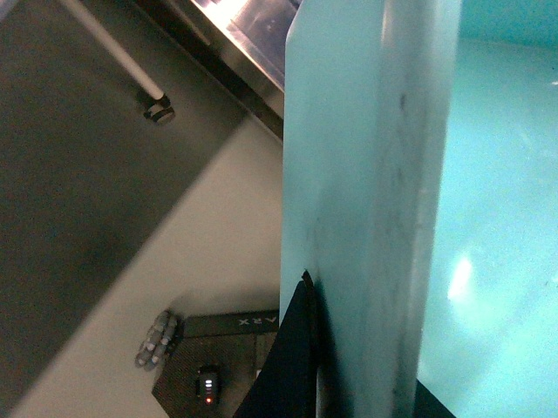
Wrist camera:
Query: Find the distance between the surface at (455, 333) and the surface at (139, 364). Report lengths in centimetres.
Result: approximately 94.1 cm
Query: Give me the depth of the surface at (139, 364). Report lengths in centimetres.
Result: approximately 91.0 cm
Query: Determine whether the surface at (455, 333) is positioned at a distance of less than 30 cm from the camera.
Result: yes
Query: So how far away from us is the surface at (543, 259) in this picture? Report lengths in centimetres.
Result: approximately 15.7 cm
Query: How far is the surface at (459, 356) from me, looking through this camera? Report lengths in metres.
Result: approximately 0.160 m
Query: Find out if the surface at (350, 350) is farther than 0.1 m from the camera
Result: no
